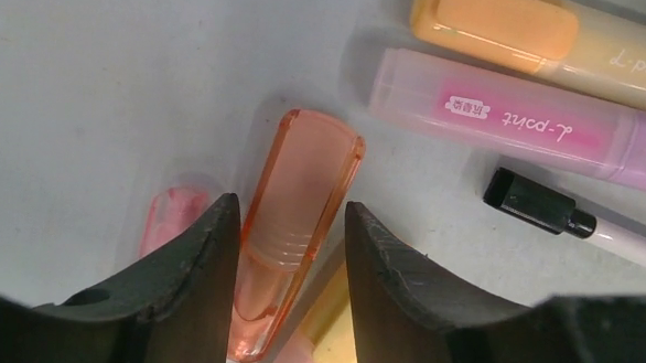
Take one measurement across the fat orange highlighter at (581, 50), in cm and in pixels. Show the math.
Real size ≈ 2.3 cm
Endpoints: (569, 88), (595, 10)
Size in pixels = √((595 - 569)² + (88 - 10)²) = 82 px
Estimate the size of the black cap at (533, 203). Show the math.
Real size ≈ 3.6 cm
Endpoints: (490, 183), (593, 230)
Size in pixels = √((593 - 490)² + (230 - 183)²) = 113 px
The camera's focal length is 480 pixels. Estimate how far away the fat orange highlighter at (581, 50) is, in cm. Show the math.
Distance = focal length × real size / size in pixels = 480 × 2.3 / 82 = 13.5 cm
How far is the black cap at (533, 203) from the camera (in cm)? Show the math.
Distance = focal length × real size / size in pixels = 480 × 3.6 / 113 = 15.3 cm
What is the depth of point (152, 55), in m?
0.149
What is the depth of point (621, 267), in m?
0.164
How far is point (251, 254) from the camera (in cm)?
14.9
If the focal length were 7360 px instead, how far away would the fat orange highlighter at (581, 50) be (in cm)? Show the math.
Distance = focal length × real size / size in pixels = 7360 × 2.3 / 82 = 206.4 cm
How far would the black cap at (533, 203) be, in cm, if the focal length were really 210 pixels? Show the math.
Distance = focal length × real size / size in pixels = 210 × 3.6 / 113 = 6.7 cm
